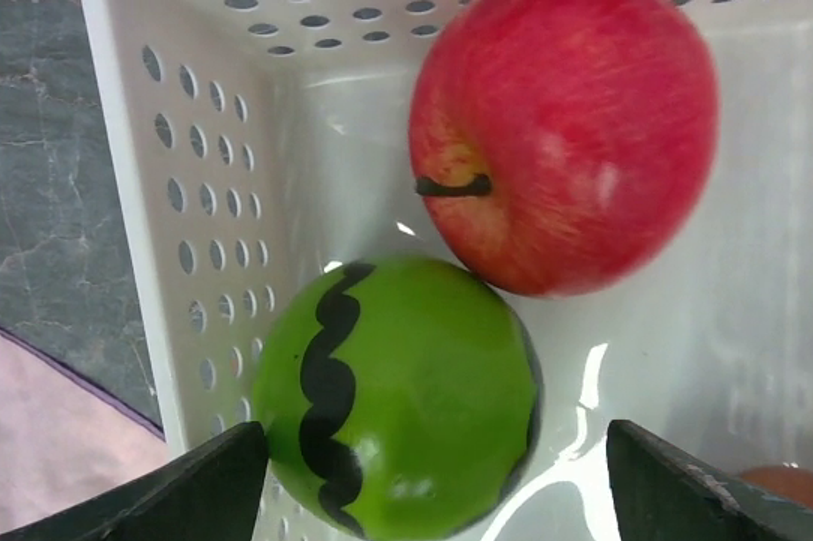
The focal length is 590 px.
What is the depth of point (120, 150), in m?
0.13
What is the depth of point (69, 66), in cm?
20.2
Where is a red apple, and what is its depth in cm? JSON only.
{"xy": [564, 113], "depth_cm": 12.2}
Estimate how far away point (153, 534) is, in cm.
9.1
